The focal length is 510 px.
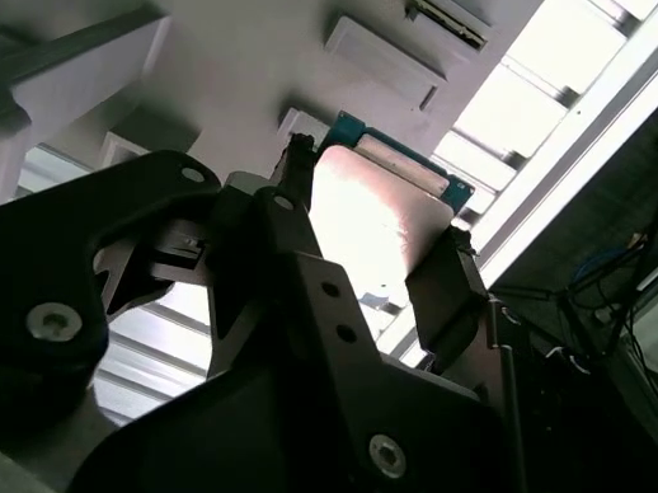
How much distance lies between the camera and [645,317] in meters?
1.187

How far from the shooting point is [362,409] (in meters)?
0.066

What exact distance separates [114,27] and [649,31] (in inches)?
9.29

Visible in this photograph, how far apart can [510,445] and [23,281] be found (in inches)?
2.88

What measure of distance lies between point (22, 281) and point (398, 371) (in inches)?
2.24

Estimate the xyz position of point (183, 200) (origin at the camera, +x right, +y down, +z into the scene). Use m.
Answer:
(-0.028, -0.009, 0.099)

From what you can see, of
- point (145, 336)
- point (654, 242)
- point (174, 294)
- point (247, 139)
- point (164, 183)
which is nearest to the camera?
point (164, 183)

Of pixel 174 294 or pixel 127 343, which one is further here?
pixel 127 343

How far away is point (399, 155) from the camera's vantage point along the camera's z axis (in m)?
0.136

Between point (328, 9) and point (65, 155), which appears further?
point (65, 155)

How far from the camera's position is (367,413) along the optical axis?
66mm

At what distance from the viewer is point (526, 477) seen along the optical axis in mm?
70

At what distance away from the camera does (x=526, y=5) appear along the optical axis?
22.0 centimetres

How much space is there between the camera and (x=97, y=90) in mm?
190

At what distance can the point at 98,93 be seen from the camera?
0.192 m

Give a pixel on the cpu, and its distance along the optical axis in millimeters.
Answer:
(375, 201), 140 millimeters

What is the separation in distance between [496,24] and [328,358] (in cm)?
20.7

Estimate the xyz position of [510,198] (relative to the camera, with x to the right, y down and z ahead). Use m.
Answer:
(0.101, -0.027, 0.280)
